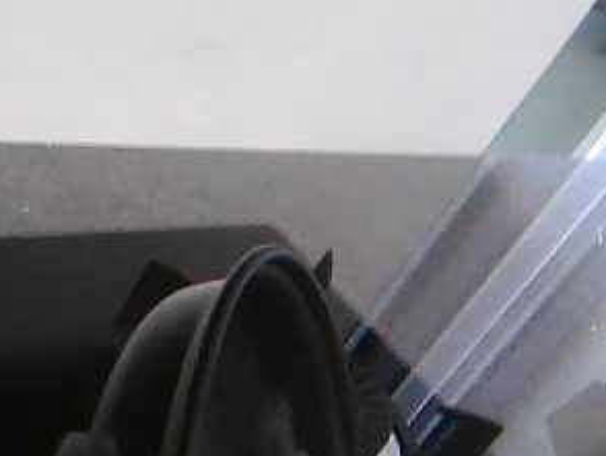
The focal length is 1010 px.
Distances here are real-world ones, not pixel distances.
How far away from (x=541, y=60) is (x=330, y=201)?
1.111 feet

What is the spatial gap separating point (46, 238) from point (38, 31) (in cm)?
12.9

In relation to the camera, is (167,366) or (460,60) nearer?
(167,366)

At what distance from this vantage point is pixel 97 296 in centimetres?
59.3

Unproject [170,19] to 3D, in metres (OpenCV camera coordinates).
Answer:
(-0.091, -0.142, 0.694)

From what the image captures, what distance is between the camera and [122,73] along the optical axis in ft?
2.300

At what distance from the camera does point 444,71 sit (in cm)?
98.1

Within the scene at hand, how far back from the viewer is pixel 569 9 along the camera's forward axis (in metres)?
1.048

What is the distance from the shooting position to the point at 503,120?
1.133 meters

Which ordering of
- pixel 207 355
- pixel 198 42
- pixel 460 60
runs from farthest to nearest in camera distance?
pixel 460 60 → pixel 198 42 → pixel 207 355

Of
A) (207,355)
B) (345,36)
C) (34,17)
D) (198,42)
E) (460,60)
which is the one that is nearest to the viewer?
(207,355)

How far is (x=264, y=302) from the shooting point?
21.8cm

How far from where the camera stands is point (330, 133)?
93.3 centimetres

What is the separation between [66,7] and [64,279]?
0.172 m

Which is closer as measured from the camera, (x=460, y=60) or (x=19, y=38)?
(x=19, y=38)

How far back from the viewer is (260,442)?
0.703 ft

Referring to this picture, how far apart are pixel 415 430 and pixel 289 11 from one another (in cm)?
32.8

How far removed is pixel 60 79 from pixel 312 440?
0.485m

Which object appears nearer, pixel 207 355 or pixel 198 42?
pixel 207 355

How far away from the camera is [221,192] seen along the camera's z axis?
78.7 cm

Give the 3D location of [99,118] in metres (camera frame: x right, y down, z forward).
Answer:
(-0.145, -0.079, 0.719)

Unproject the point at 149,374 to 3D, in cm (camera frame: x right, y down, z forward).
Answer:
(-2.4, 2.3, 15.5)
